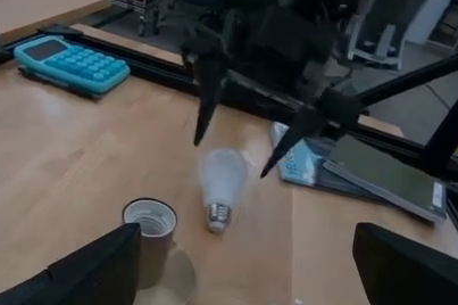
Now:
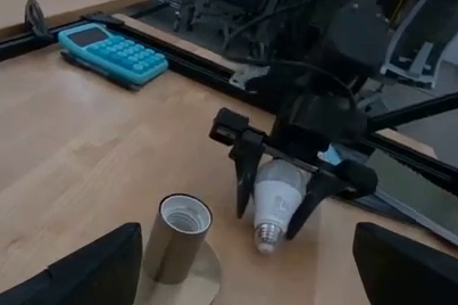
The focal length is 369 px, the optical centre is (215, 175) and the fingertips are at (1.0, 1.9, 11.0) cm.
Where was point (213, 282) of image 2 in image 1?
[187, 284]
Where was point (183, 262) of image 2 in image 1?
[155, 266]
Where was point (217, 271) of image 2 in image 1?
[191, 273]
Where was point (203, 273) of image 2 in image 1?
[177, 276]
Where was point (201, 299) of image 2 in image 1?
[176, 302]
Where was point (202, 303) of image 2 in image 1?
out of view
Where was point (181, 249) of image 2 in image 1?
[151, 253]
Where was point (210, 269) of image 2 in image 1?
[184, 271]
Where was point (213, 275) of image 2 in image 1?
[186, 277]
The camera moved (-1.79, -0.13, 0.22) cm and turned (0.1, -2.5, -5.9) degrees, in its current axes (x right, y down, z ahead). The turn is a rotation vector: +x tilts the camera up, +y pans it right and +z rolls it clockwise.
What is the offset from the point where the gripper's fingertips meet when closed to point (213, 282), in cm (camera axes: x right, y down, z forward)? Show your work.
In image 1: (187, 284)
Lens distortion: small
Without the rotation = (187, 284) rotated by (-0.1, 2.5, 5.9) degrees = (192, 282)
Shift in x = 192 - 213 = -21 px
Pixels from centre = 192 - 215 = -23 px
Depth = (focal length * move right - pixels from centre * move ahead) / shift = (369 * (-1.79) - (-23) * 0.22) / (-21) = (-660.51 - (-5.06)) / (-21) = -655.45 / (-21) = 31.2 cm
Right of the camera = (x - centre x) * depth / focal length = (213 - 215) * 31.2 / 369 = -0.2 cm
Down from the camera = (y - centre y) * depth / focal length = (282 - 175) * 31.2 / 369 = 9.0 cm
Offset = (right, down, depth) - fingertips = (-0.2, 9.0, 31.2) - (1.0, 1.9, 11.0) = (-1.2, 7.1, 20.2) cm
If I closed now, would that point be between the fingertips? no
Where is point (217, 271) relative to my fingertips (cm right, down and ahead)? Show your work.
In image 1: (191, 273)
Lens distortion: small
Without the rotation = (191, 273) rotated by (-0.1, 2.5, 5.9) degrees = (197, 271)
Shift in x = 197 - 217 = -20 px
Pixels from centre = 197 - 215 = -18 px
Depth = (focal length * move right - pixels from centre * move ahead) / shift = (369 * (-1.79) - (-18) * 0.22) / (-20) = (-660.51 - (-3.96)) / (-20) = -656.55 / (-20) = 32.8 cm
Right of the camera = (x - centre x) * depth / focal length = (217 - 215) * 32.8 / 369 = 0.2 cm
Down from the camera = (y - centre y) * depth / focal length = (271 - 175) * 32.8 / 369 = 8.5 cm
Offset = (right, down, depth) - fingertips = (0.2, 8.5, 32.8) - (1.0, 1.9, 11.0) = (-0.8, 6.6, 21.8) cm
If I closed now, would that point be between the fingertips? no
